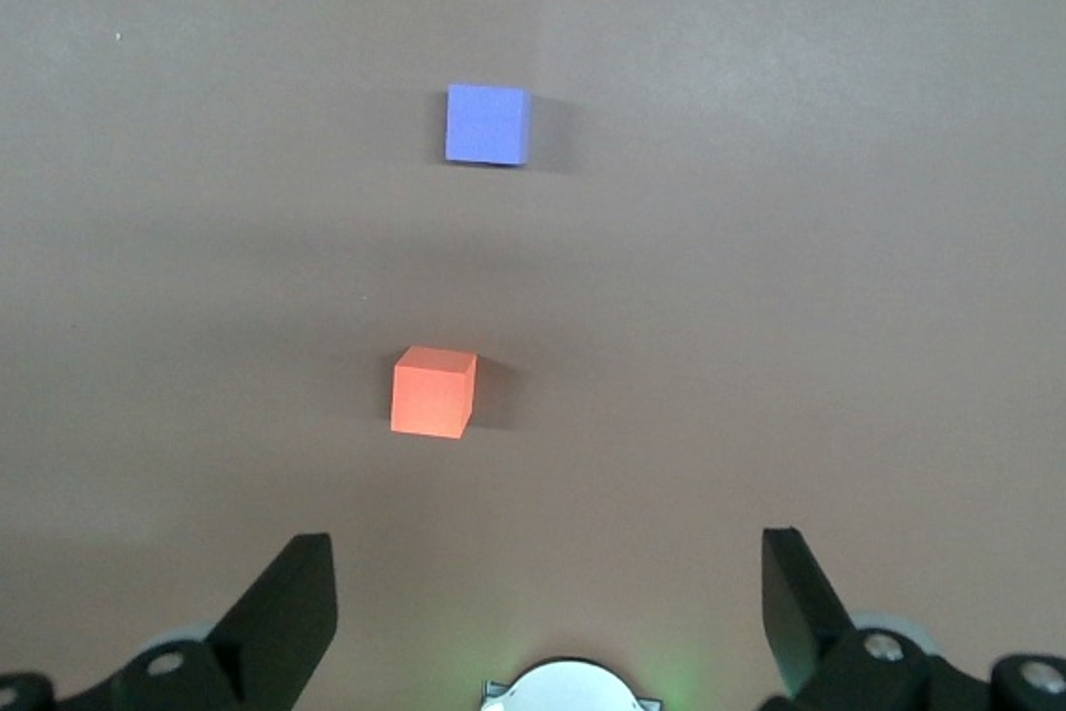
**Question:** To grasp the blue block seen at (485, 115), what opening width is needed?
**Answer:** 2.6 inches

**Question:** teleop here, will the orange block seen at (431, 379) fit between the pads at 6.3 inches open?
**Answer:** yep

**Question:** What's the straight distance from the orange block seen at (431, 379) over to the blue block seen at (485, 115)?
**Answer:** 9.0 inches

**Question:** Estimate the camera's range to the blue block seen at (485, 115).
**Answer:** 22.9 inches

